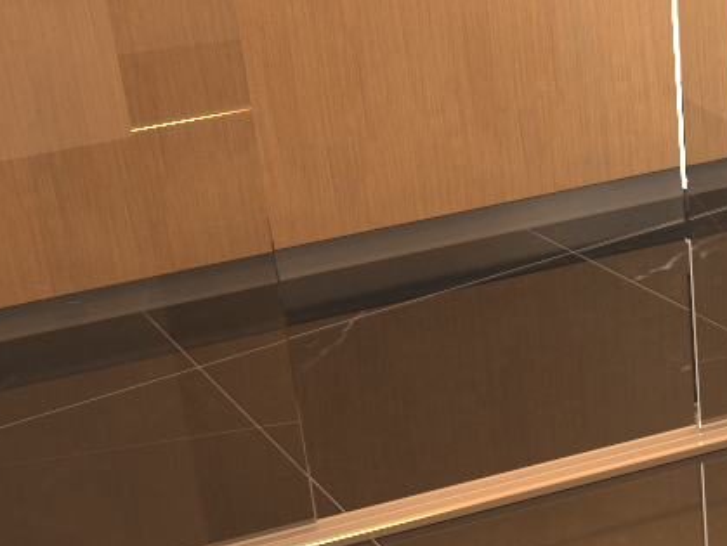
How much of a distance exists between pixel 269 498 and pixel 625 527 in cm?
61

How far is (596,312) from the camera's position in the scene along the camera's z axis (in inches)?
137

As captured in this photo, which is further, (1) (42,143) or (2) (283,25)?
(2) (283,25)

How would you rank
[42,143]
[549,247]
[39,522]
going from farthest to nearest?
[549,247] → [39,522] → [42,143]

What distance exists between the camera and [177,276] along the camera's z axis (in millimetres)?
2500

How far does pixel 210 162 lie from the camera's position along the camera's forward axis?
2451mm

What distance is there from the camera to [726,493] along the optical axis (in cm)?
269

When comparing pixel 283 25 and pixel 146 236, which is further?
pixel 283 25

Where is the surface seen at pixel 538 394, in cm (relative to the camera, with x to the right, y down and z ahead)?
(36, 25, 314)

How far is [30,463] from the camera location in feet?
8.35

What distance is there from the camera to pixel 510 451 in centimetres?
293

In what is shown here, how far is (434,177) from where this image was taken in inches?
152

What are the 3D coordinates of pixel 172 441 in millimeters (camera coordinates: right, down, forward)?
(-317, 280, 2593)

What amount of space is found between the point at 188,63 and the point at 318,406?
3.41ft

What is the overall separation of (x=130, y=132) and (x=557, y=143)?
1.75m

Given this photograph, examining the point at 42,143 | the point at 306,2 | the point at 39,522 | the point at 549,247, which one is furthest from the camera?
the point at 549,247

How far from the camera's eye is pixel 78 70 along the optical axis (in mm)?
2353

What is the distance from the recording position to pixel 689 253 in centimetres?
273

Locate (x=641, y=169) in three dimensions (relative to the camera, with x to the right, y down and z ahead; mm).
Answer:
(730, -274, 4011)

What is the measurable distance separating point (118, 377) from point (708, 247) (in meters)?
1.06

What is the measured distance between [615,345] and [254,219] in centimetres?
111

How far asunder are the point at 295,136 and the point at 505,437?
1096 mm

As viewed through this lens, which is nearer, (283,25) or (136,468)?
(136,468)
